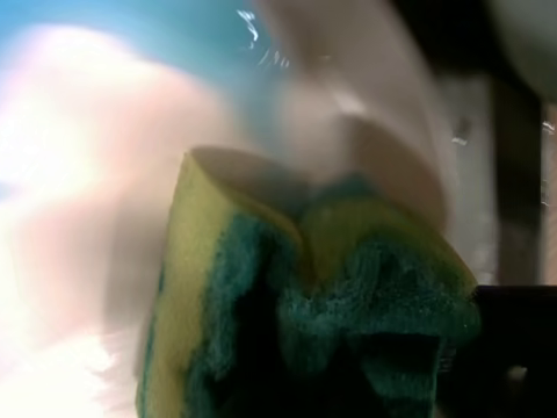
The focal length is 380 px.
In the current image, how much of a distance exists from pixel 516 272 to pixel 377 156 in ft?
0.39

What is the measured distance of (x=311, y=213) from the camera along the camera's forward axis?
0.09 metres

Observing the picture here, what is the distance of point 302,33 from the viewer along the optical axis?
0.09 meters

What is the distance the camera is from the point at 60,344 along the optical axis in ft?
0.29

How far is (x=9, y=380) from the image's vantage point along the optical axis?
86mm

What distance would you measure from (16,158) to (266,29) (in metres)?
0.06

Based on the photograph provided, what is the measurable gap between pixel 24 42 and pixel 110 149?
2.3 cm

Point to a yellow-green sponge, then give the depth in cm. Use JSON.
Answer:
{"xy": [308, 290], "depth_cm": 7.5}

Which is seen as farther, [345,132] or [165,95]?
[345,132]

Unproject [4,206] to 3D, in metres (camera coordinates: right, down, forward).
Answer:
(-0.053, -0.001, 0.077)

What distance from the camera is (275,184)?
0.10 meters

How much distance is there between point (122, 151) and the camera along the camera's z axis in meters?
0.08

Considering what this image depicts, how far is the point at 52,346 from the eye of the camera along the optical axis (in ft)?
0.29

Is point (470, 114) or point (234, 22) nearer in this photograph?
point (234, 22)

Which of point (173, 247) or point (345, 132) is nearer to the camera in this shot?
point (173, 247)

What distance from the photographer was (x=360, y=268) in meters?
0.08

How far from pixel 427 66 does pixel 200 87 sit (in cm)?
7.4

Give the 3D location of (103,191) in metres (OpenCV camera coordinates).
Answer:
(-0.037, -0.004, 0.082)
